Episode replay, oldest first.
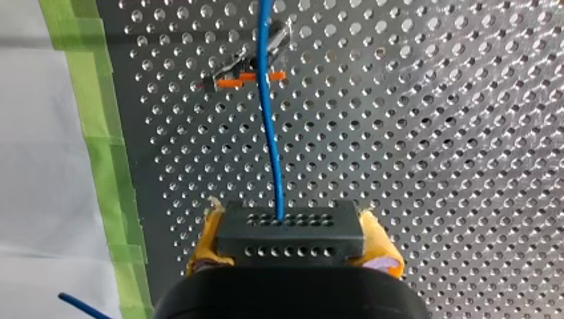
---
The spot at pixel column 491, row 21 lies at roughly 12.1 inches from the camera.
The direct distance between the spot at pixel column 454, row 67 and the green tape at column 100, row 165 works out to 13.4 inches.
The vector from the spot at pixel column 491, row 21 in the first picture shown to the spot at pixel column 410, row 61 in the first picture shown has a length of 2.5 inches.
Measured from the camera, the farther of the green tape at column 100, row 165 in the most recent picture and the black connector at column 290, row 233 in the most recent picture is the green tape.
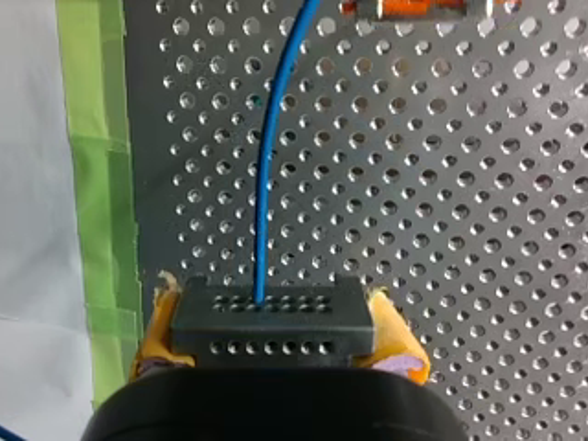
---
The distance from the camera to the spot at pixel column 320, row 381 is 3.2 inches.
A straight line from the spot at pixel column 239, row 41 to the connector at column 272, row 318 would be 8.9 inches long.
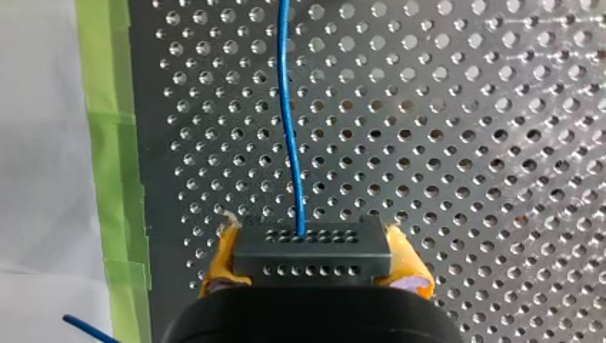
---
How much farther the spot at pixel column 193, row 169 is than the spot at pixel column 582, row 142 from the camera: 2.2 inches.
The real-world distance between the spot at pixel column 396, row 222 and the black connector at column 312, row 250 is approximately 8.4 inches.
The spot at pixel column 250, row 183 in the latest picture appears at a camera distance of 12.8 inches.
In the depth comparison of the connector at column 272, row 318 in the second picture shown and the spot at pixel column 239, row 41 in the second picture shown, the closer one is the connector at column 272, row 318 in the second picture shown.
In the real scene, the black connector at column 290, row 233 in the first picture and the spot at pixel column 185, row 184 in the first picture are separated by 12.1 inches, point to point.
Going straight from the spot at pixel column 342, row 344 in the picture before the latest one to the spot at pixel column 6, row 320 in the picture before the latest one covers 15.5 inches.
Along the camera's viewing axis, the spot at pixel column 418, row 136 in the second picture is 12.2 inches out.
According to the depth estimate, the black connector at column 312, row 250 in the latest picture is 4.4 inches from the camera.
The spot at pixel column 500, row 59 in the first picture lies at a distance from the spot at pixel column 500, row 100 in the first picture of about 1.4 inches.
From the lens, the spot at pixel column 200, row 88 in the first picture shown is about 14.0 inches away.
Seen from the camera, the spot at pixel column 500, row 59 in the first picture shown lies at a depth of 12.6 inches.
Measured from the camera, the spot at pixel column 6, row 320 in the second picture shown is 16.6 inches away.
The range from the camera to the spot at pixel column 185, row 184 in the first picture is 15.8 inches.
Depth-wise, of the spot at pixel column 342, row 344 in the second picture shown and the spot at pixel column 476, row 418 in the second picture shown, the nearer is the spot at pixel column 342, row 344 in the second picture shown.
